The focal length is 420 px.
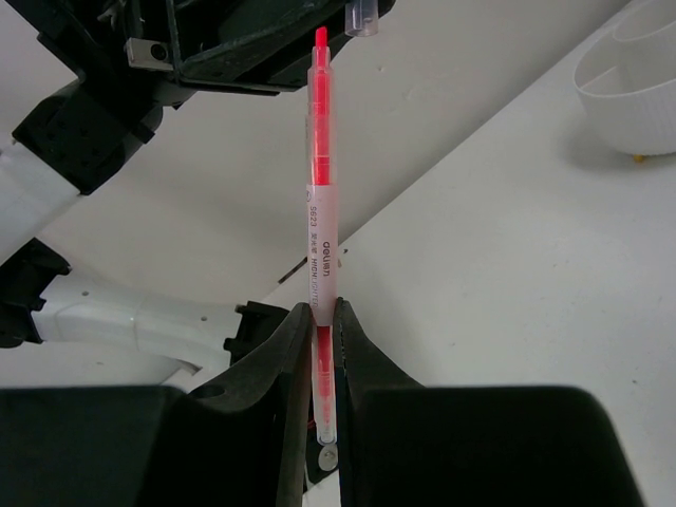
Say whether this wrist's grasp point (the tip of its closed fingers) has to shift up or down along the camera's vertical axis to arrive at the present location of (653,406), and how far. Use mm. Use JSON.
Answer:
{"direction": "down", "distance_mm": 85}

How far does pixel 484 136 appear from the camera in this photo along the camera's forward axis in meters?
0.646

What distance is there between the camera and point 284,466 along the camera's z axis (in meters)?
0.061

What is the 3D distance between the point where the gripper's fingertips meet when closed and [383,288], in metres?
0.429

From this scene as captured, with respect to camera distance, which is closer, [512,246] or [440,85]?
[512,246]

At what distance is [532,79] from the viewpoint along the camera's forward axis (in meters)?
0.676

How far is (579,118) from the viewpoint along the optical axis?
0.528 meters

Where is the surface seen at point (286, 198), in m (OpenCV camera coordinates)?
(-0.089, -0.097, 0.698)

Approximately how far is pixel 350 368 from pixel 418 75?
0.645 m

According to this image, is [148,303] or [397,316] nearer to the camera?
[148,303]

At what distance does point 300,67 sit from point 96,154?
0.568ft

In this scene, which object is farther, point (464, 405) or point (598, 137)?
point (598, 137)

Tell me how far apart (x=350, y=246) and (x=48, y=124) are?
0.492 metres

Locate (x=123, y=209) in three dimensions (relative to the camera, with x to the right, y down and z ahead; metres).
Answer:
(-0.341, -0.073, 0.651)

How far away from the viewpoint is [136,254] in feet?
2.273

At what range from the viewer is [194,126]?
61.6 cm

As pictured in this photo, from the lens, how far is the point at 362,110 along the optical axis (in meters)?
0.653

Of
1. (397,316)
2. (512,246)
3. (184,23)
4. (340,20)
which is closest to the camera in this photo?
(340,20)

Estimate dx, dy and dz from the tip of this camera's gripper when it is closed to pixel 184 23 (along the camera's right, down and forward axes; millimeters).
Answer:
(-54, -108, 8)

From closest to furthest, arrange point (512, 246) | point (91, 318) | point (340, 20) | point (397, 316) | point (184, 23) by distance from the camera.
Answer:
point (340, 20) < point (184, 23) < point (91, 318) < point (512, 246) < point (397, 316)

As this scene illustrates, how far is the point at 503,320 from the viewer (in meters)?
0.413

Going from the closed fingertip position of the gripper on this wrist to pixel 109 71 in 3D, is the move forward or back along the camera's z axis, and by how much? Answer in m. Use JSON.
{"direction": "forward", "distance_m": 0.095}

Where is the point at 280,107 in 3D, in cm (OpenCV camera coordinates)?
(-9.0, -22.4, 62.7)

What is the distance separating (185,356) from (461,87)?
0.565m

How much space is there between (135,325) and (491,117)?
2.022 ft

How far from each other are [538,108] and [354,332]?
0.615 meters

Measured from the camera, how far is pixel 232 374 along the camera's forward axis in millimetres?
84
